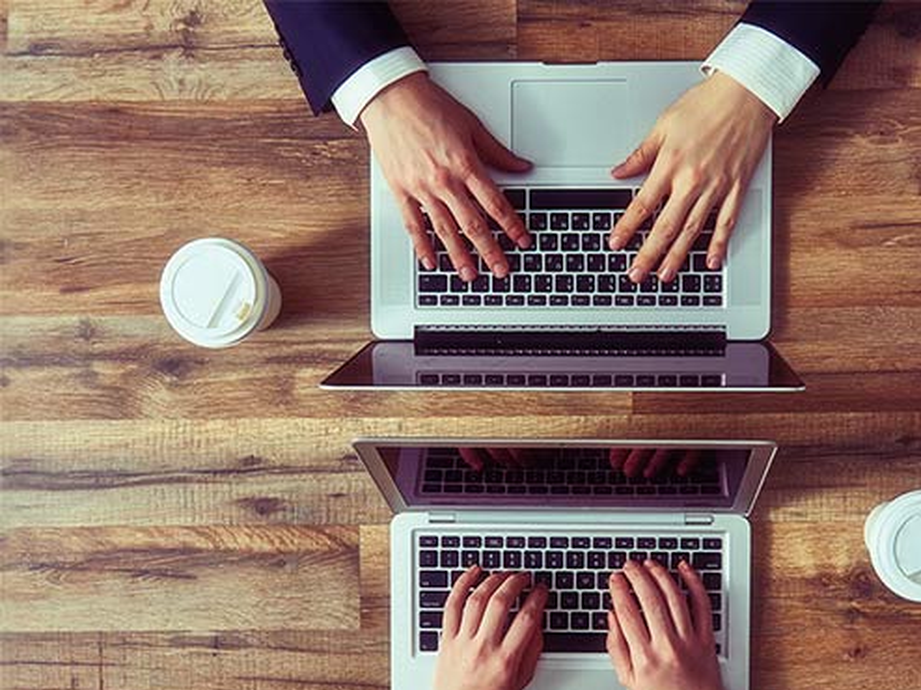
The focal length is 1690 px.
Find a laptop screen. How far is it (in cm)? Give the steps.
Location: (569, 474)
Edges: (371, 470), (763, 474)
Apparent size = √((763 - 371)² + (474 - 470)²) = 392 px
Physical size ≈ 32.6 cm
Depth = focal length · physical size / apparent size = 1690 · 32.6 / 392 = 140.5 cm
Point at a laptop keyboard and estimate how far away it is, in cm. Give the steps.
Location: (562, 575)
Edges: (420, 579), (722, 575)
Apparent size = √((722 - 420)² + (579 - 575)²) = 302 px
Physical size ≈ 26.3 cm
Depth = focal length · physical size / apparent size = 1690 · 26.3 / 302 = 147.2 cm
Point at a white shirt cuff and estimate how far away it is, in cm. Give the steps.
Location: (765, 68)
Edges: (720, 43), (806, 90)
Apparent size = √((806 - 720)² + (90 - 43)²) = 98 px
Physical size ≈ 8.2 cm
Depth = focal length · physical size / apparent size = 1690 · 8.2 / 98 = 141.4 cm
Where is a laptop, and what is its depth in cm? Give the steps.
Location: (569, 256)
Edges: (371, 271), (767, 245)
Apparent size = √((767 - 371)² + (271 - 245)²) = 397 px
Physical size ≈ 33.7 cm
Depth = focal length · physical size / apparent size = 1690 · 33.7 / 397 = 143.5 cm
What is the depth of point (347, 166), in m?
1.481
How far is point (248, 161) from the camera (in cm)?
148.4
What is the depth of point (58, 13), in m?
1.483
